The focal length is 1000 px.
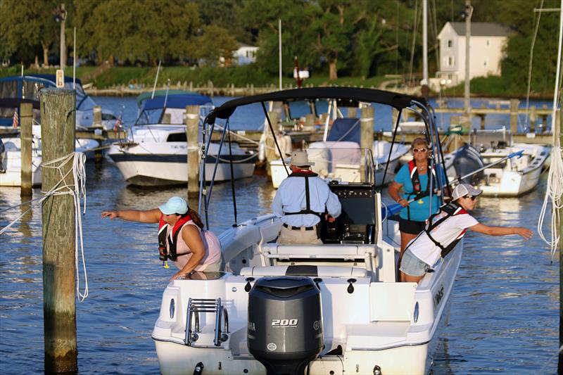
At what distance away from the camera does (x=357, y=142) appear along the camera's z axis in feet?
82.3

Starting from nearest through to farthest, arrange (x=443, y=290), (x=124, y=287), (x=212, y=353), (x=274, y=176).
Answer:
(x=212, y=353), (x=443, y=290), (x=124, y=287), (x=274, y=176)

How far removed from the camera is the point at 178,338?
7.96m

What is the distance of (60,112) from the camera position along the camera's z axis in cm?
867

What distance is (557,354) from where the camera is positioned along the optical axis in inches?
420

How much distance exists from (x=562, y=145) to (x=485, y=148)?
16.2 meters

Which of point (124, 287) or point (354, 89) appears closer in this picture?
point (354, 89)

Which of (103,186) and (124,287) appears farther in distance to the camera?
(103,186)

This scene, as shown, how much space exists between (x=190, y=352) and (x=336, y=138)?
707 inches

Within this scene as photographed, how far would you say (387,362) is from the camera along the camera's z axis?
7.84m

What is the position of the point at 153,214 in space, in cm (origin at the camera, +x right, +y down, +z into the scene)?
(-114, 24, 891)

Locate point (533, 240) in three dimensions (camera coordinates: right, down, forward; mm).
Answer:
(4526, 962, 17953)

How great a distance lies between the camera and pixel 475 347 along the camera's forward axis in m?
11.0

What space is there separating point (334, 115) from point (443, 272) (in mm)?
17961

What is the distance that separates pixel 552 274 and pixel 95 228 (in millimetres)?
8692

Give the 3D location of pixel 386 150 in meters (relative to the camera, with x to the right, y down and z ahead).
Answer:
(2.88, -1.00, 27.36)

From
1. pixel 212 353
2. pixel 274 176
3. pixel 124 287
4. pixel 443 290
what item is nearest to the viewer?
pixel 212 353

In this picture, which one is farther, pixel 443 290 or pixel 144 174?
pixel 144 174

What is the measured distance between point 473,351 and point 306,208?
274 cm

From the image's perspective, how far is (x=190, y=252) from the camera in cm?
880

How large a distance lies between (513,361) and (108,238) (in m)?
9.32

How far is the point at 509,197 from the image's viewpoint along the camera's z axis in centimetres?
2355

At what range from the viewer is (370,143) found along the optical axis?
2294 centimetres
